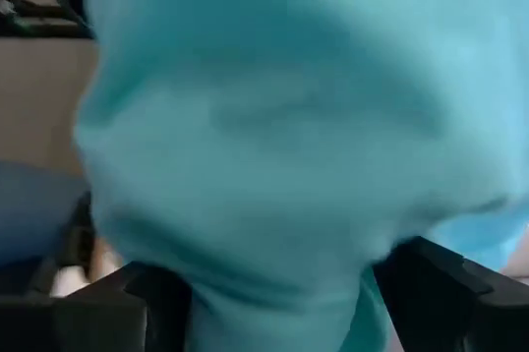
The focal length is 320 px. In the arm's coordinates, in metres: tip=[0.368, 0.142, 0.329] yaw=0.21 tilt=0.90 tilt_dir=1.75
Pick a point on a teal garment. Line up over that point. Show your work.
Teal garment: at (275, 285)
Going straight down, the gripper lands at: (288, 233)
Error right in the image ≈ -0.007 m
Error up in the image ≈ -0.024 m
Image right, in the arm's axes = (cos(yaw), sin(yaw)) = (cos(0.21), sin(0.21)) = (0.978, 0.208)
Image up, in the arm's axes = (-sin(yaw), cos(yaw)) = (-0.208, 0.978)
Move = error right × image right + error up × image up = -0.007 × (0.978, 0.208) + (-0.024) × (-0.208, 0.978) = (-0.002, -0.025) m
Goal = tip + move = (0.368, 0.142) + (-0.002, -0.025) = (0.366, 0.117) m
Length of the move = √((-0.002)² + (-0.025)²) = 0.025 m
Lined up to begin with (within 0.02 m)? 0.025 ≥ 0.02, so no
